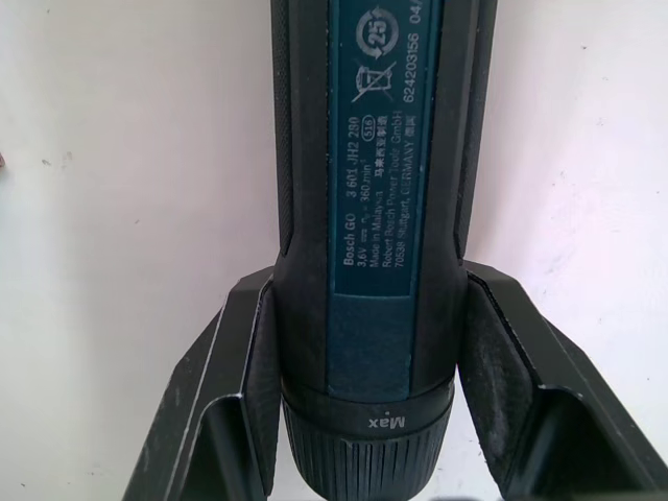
1. Tell me the distance between the camera and the spot at pixel column 585, row 278. Reply in plain English.
The spot at pixel column 585, row 278 appears at a camera distance of 0.110 m.
2. The spot at pixel column 542, row 462: more than 0.026 m from the lens or not?
Yes.
3. For the log: distance between the spot at pixel column 395, row 439 and the spot at pixel column 585, row 278? Reply in plain English.
From the spot at pixel column 395, row 439 to the spot at pixel column 585, row 278 it is 0.070 m.
4. If you measured straight from the spot at pixel column 283, row 315 to the spot at pixel column 542, row 462 with a ruler, what would you get? Reply in plain English.
Measured point to point, the spot at pixel column 283, row 315 and the spot at pixel column 542, row 462 are 0.049 m apart.
5. Check if the spot at pixel column 243, row 338 is closer to camera than the spot at pixel column 578, row 196.
Yes.
6. please estimate depth for the spot at pixel column 283, row 315
Reply in plain English.
The spot at pixel column 283, row 315 is at a depth of 0.079 m.
7. Report the depth value at the spot at pixel column 395, row 439. Reply in plain English.
In camera coordinates, the spot at pixel column 395, row 439 has a depth of 0.080 m.
8. Estimate the distance between the camera and the spot at pixel column 301, row 460. Reply in plain English.
The distance from the camera to the spot at pixel column 301, row 460 is 0.091 m.
